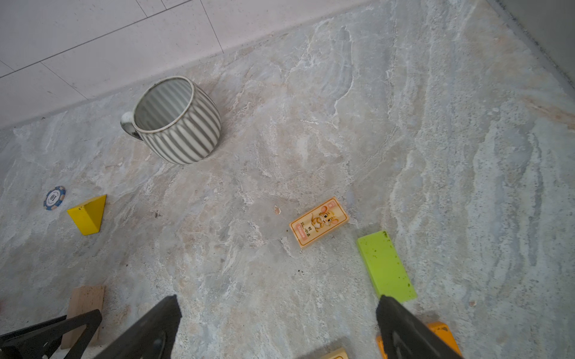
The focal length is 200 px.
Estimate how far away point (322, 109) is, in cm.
28.7
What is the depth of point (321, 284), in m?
0.213
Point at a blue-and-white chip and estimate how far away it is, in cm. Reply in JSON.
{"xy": [57, 195], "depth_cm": 34.7}
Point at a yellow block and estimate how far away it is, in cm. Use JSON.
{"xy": [86, 213], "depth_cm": 29.0}
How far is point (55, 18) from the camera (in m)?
0.333
